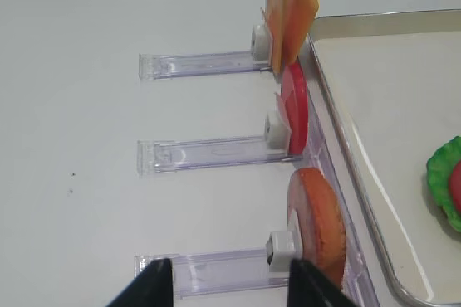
Question: What left-right shift would put the TCP in line with the tomato slice at (295, 109) (inches)?
Answer: About 2.3 in to the right.

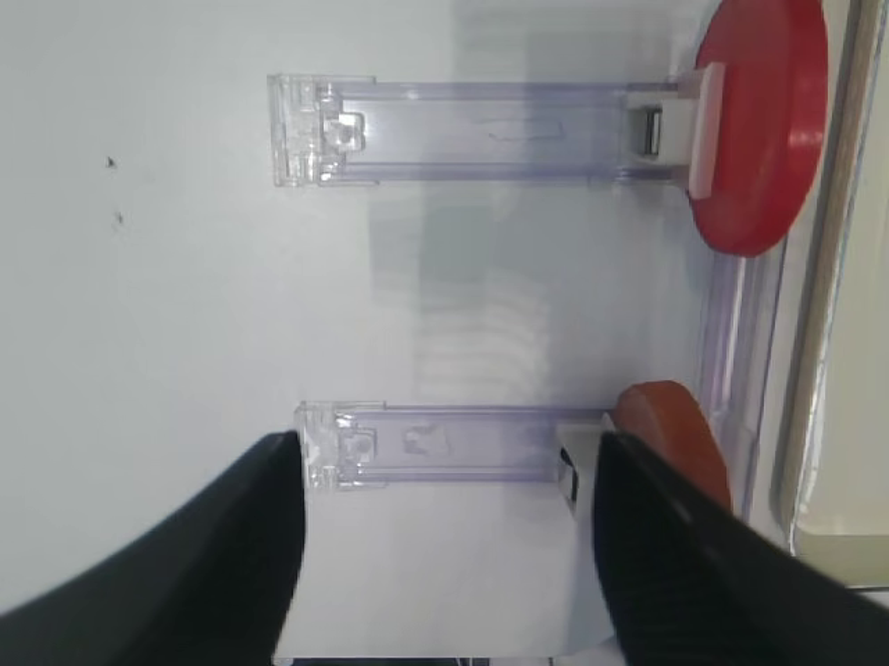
Question: What left-right shift would put the TCP in line with the flat red tomato slice at (757, 125) (inches)?
Answer: About 3.3 in to the right.

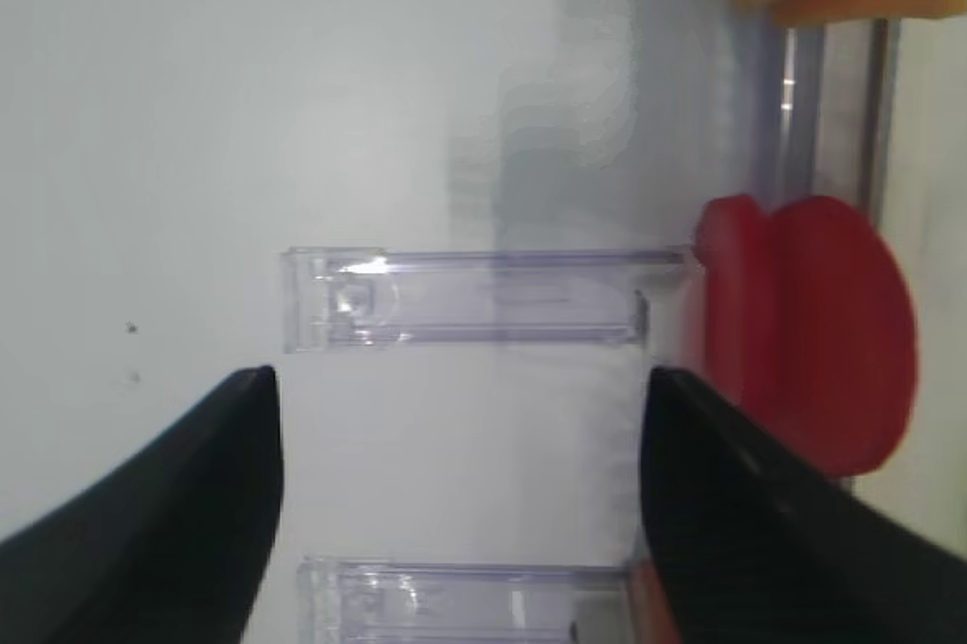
Question: What left-right shift would put the TCP in line with the tomato slices at (811, 330) (inches)?
Answer: About 3.6 in to the right.

